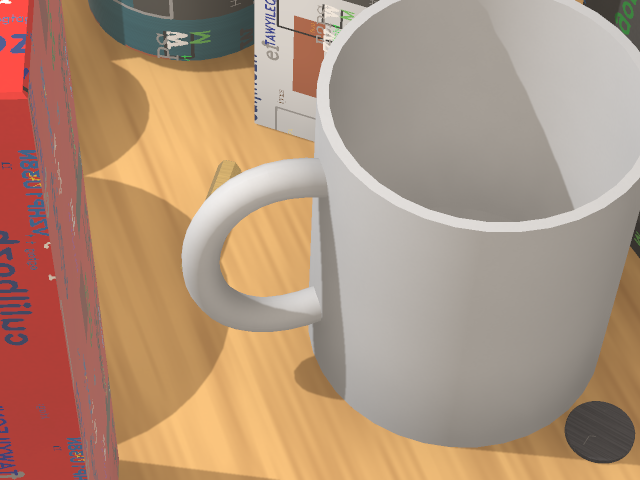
the mug at pixel (459, 147) distance from lens ... 495 mm
pixel (278, 322) distance from lens ... 463 mm
lens-to-coin at pixel (599, 432) distance ... 471 mm
